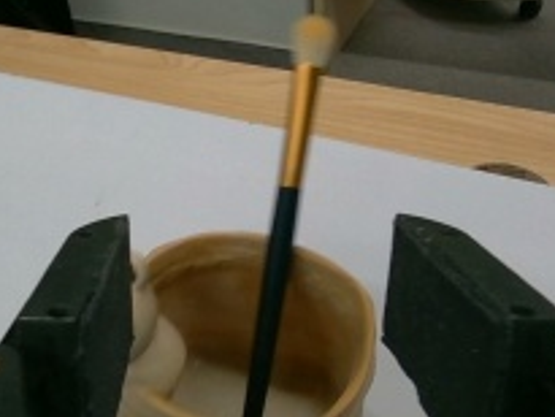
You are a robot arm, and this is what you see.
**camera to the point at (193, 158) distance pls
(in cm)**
34 centimeters from the camera.

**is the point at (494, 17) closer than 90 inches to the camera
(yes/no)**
Yes

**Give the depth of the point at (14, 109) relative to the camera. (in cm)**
I'd estimate 39 centimeters.

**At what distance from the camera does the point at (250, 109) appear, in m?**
0.41 meters or so.

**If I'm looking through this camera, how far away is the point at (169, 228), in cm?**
The camera is 30 centimeters from the point at (169, 228).

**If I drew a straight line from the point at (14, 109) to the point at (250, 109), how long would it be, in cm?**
They're about 16 centimeters apart.

